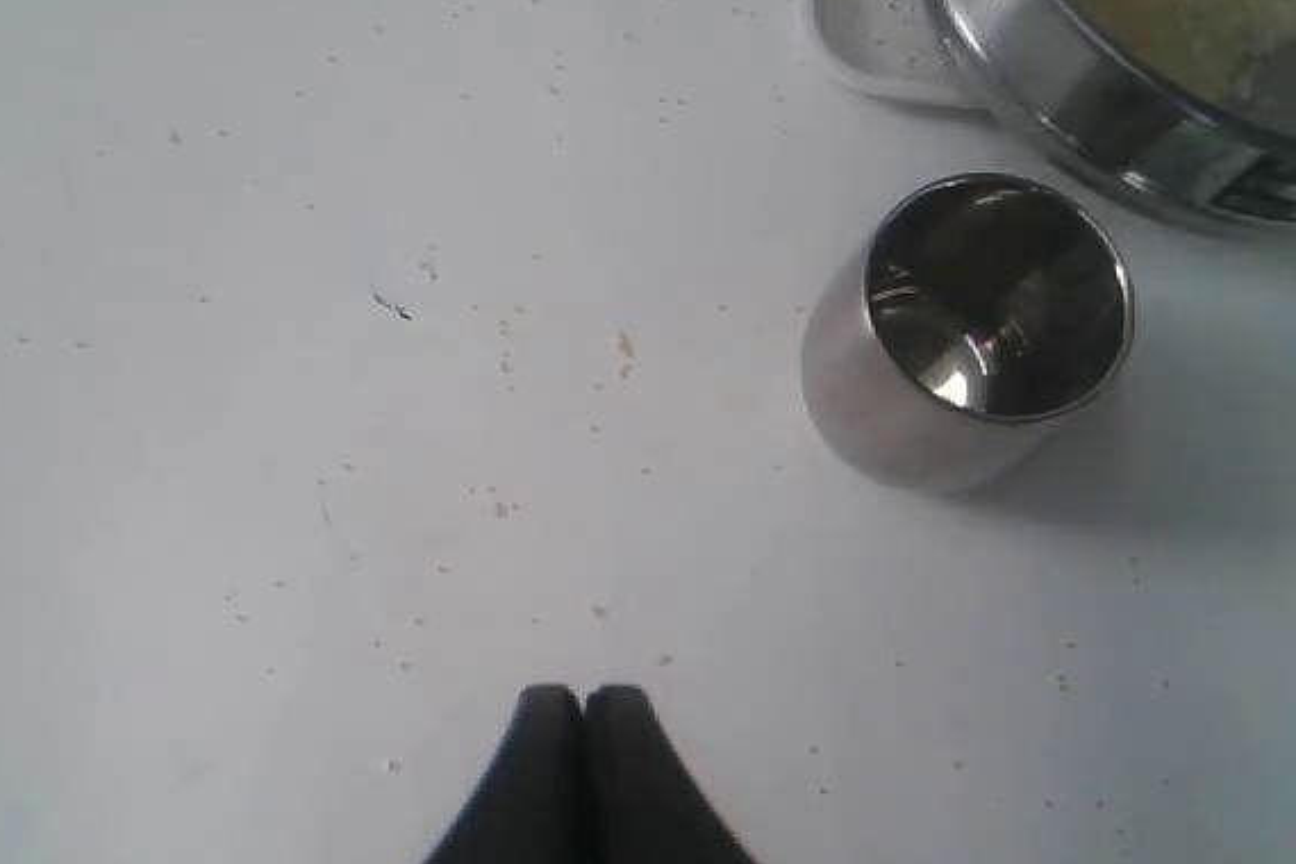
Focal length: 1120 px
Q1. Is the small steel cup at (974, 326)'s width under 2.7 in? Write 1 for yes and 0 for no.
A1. 0

